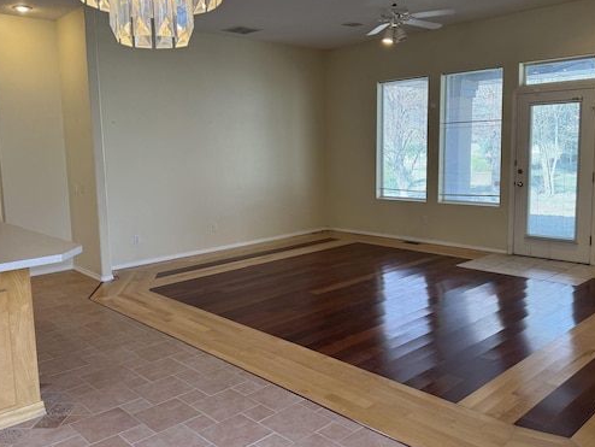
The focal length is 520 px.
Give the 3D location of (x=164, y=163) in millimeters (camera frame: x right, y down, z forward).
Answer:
(-1650, -747, 6419)

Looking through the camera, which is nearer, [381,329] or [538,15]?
[381,329]

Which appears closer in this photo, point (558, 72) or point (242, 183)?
point (558, 72)

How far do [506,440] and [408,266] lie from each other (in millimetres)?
3576

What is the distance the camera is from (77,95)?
18.3 feet

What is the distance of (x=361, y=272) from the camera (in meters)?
5.80

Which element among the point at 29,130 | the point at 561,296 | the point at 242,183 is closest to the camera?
the point at 561,296

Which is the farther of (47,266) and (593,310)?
(47,266)

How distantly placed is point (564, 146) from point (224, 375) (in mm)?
4747

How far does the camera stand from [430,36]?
692cm

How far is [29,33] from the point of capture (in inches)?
222

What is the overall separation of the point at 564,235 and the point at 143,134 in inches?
200

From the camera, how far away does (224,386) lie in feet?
10.2

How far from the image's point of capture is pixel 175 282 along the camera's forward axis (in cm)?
547

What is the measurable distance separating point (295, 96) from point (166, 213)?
2819mm

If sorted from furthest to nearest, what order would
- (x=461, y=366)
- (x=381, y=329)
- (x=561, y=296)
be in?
(x=561, y=296) → (x=381, y=329) → (x=461, y=366)

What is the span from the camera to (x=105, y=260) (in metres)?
5.58

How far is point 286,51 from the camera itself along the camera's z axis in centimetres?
771

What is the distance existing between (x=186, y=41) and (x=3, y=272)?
165 cm

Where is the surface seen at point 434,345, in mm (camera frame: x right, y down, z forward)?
(960, 854, 3679)

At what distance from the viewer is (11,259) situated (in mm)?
2440

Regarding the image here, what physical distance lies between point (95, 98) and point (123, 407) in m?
3.58

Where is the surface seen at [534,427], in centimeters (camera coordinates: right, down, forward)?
(118, 101, 262)
